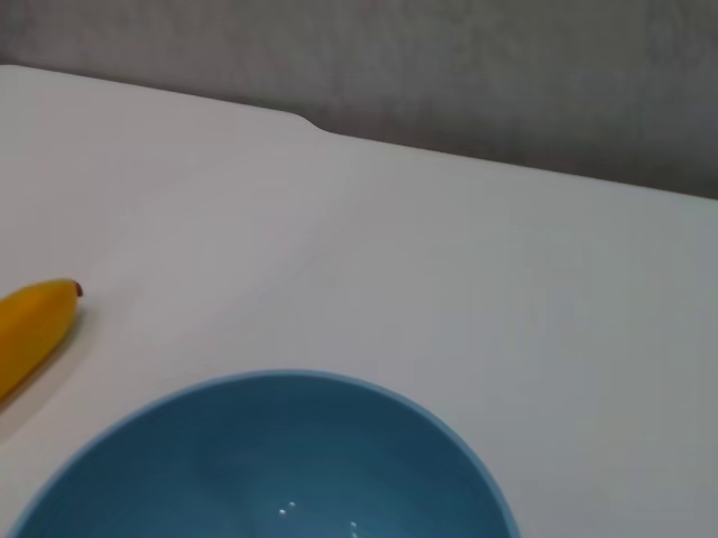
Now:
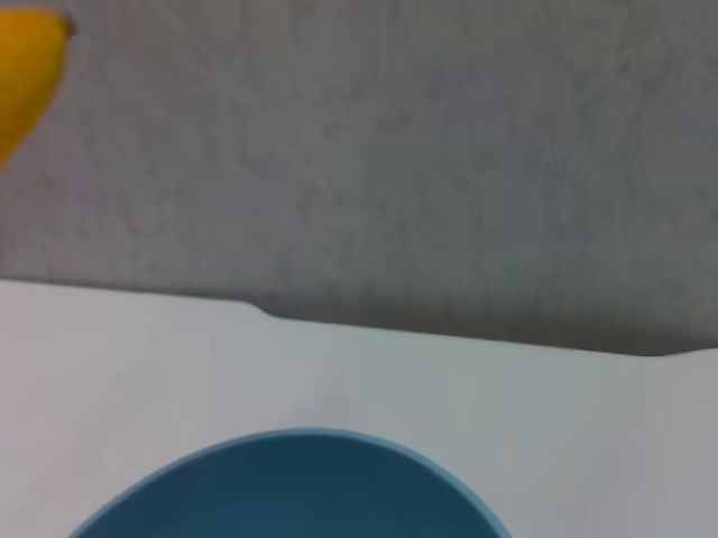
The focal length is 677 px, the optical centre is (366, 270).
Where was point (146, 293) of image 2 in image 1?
[187, 93]
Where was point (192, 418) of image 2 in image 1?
[242, 226]
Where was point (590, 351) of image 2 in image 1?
[663, 191]
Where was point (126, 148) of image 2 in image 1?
out of view
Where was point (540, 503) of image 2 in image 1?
[601, 338]
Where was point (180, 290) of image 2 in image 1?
[223, 94]
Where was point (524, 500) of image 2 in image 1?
[584, 334]
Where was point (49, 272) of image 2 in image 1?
[85, 63]
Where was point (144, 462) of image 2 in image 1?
[196, 264]
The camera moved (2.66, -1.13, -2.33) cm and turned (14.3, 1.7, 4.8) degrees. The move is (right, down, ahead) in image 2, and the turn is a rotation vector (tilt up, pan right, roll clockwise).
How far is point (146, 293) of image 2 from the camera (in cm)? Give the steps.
Match in image 1: (187, 93)
Lens distortion: small
Corrected for the turn = (187, 93) rotated by (-14.3, -1.7, -4.8) degrees = (164, 281)
Parallax in x = 164 - 146 = 18 px
Pixels from centre = 164 - 366 = -202 px
Depth = (focal length × move right - pixels from centre × move ahead) / parallax = (677 × 2.66 - (-202) × (-2.33)) / 18 = (1800.82 - 470.66) / 18 = 1330.16 / 18 = 73.9 cm
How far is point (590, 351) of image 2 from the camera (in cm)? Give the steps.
Match in image 1: (663, 191)
Lens distortion: small
Corrected for the turn = (663, 191) rotated by (-14.3, -1.7, -4.8) degrees = (638, 337)
Parallax in x = 638 - 590 = 48 px
Pixels from centre = 638 - 366 = 272 px
Depth = (focal length × move right - pixels from centre × move ahead) / parallax = (677 × 2.66 - 272 × (-2.33)) / 48 = (1800.82 - (-633.76)) / 48 = 2434.58 / 48 = 50.7 cm
